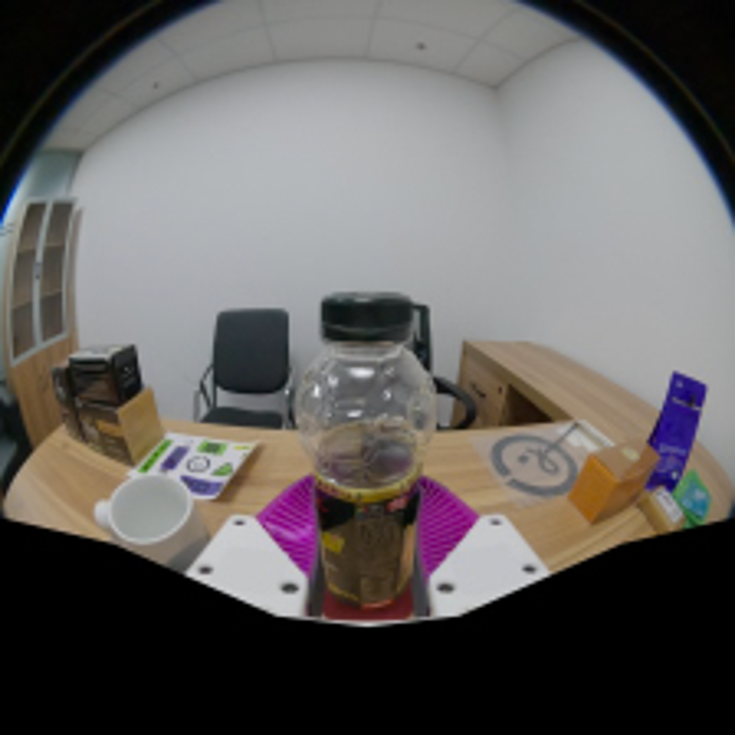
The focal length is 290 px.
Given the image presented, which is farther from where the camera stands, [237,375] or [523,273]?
[523,273]

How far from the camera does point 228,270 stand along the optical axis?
136.0 centimetres

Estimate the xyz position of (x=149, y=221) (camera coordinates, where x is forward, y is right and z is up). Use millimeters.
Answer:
(1181, -1365, 896)

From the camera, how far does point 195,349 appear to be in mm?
1467

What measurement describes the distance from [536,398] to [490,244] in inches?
44.17

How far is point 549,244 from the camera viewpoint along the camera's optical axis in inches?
44.46

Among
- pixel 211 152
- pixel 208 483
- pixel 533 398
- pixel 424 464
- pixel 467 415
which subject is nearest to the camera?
pixel 208 483

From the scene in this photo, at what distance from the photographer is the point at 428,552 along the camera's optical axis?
7.8 cm

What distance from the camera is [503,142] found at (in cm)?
123.3

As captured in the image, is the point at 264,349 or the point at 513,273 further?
the point at 513,273

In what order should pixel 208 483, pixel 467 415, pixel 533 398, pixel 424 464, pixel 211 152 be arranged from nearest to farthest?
pixel 208 483
pixel 424 464
pixel 533 398
pixel 467 415
pixel 211 152

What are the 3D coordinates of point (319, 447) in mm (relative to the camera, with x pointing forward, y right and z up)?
(98, -17, -29)

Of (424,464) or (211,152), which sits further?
(211,152)

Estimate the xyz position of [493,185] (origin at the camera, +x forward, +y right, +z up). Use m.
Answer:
(1.330, 0.740, 1.073)

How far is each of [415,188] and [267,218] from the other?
80.3 centimetres

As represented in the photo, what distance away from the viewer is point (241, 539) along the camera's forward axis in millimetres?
78

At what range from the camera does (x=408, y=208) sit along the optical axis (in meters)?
1.352

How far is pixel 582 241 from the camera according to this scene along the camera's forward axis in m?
0.891

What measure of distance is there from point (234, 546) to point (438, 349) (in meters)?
1.599

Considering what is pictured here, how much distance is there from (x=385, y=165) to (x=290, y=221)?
59.7 centimetres

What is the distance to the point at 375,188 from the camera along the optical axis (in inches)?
51.34

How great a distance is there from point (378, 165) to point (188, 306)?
4.338 feet

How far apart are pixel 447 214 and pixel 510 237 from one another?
16.51 inches
